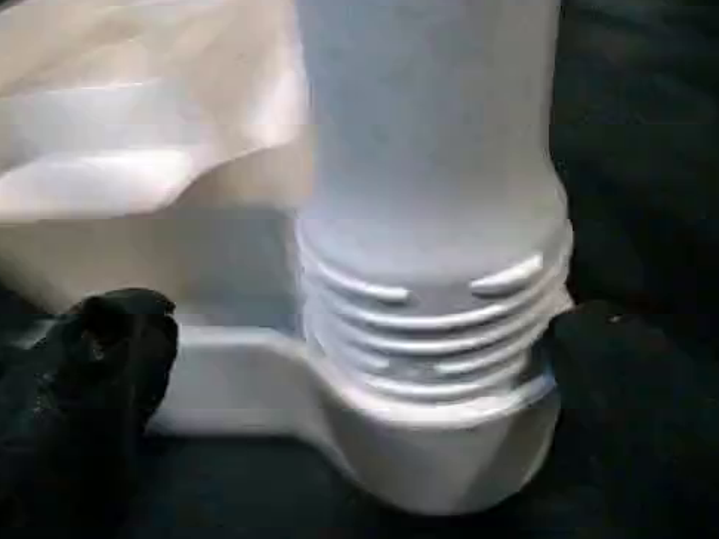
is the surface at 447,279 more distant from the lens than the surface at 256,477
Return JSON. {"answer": false}
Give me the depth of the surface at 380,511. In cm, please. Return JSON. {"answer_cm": 11.5}
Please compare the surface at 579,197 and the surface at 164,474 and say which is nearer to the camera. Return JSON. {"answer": "surface at 164,474"}
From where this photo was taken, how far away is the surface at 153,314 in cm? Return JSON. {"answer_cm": 8.5}
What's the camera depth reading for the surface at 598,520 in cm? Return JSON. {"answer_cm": 10.9}
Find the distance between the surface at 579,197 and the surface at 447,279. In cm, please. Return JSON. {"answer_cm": 12.3}
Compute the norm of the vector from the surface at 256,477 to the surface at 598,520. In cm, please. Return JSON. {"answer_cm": 6.7}
